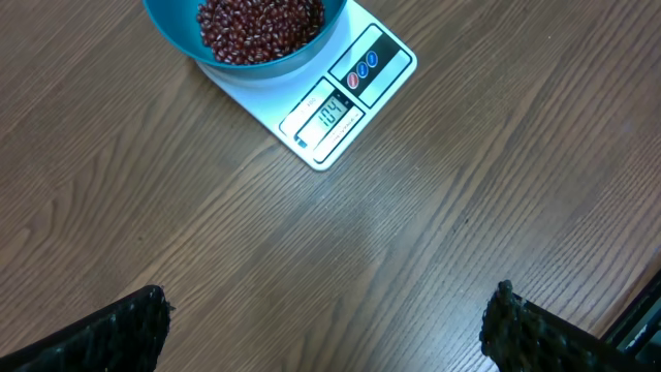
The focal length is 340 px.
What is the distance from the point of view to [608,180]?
329 mm

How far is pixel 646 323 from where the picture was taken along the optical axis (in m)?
0.304

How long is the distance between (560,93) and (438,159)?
14.4cm

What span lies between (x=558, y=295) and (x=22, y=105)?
1.907 ft

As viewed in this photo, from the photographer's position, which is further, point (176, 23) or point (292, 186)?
point (292, 186)

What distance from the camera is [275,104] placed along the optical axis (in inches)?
12.66

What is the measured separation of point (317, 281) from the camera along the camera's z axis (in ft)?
1.073

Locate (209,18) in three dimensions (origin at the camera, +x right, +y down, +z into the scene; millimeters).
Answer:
(-112, -154, 304)

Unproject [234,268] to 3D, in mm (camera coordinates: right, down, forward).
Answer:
(-96, 80, 330)

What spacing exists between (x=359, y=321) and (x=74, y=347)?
288 mm

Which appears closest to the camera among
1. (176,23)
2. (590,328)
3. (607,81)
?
(176,23)

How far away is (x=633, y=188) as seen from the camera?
328mm

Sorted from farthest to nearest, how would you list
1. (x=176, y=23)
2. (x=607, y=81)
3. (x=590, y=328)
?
1. (x=607, y=81)
2. (x=590, y=328)
3. (x=176, y=23)

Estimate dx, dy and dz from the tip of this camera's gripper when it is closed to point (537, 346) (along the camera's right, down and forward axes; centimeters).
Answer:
(4.6, 0.2, -2.2)

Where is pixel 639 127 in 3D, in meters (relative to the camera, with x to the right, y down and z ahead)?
(0.309, -0.060, 0.334)

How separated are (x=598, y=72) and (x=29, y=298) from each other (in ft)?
2.035

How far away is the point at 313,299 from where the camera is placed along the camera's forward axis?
0.326 meters

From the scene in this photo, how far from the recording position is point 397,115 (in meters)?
0.341

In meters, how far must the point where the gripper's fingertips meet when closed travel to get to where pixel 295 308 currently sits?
0.247

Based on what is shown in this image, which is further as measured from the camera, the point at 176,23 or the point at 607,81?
the point at 607,81

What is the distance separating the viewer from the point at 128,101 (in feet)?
1.151

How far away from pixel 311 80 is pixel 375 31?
0.080 m

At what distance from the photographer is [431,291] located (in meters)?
0.323

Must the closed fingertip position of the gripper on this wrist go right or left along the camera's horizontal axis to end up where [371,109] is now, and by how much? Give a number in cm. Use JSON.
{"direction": "right", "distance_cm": 3.9}

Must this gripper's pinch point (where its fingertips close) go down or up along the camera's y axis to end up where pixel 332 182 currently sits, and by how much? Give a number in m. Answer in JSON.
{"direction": "up", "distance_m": 0.039}

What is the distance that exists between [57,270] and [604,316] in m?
0.540
